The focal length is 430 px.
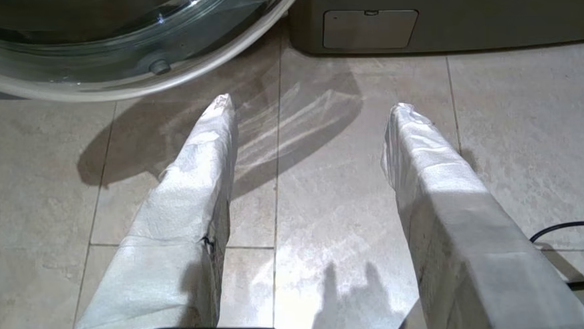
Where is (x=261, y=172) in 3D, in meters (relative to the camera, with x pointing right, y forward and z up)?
(-0.056, 0.791, -0.014)

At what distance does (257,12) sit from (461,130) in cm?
55.1

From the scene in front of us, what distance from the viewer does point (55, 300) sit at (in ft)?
2.38

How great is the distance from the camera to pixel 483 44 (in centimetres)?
82.3

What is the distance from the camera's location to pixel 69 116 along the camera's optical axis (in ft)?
2.79

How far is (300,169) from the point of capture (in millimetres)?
789

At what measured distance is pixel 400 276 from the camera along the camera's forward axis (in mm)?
718

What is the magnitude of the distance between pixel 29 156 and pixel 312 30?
0.60 m

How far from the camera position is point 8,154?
826mm

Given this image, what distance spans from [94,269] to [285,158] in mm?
383

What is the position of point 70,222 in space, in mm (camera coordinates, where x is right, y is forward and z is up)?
(-401, 771, -104)

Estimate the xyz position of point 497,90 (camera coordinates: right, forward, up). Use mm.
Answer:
(387, 828, 139)

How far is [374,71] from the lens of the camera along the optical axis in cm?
85.3

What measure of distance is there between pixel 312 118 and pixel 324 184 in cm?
13.0

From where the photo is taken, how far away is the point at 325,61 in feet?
2.84

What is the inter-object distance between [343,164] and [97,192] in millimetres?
456

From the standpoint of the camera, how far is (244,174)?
79.0 cm

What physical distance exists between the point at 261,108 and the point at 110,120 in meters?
0.30
